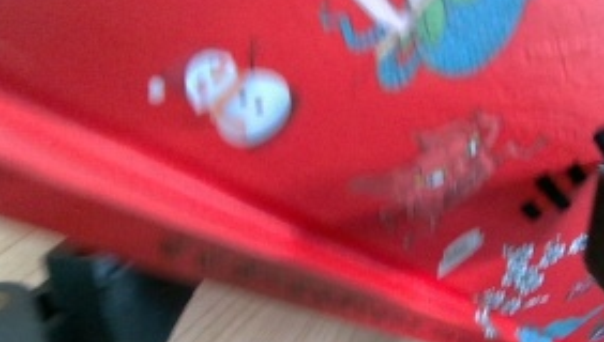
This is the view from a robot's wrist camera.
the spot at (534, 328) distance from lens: 13.6 cm
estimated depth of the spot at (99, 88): 7.1 cm
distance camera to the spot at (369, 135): 8.1 cm
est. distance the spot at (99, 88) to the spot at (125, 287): 3.1 cm
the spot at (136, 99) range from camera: 7.2 cm
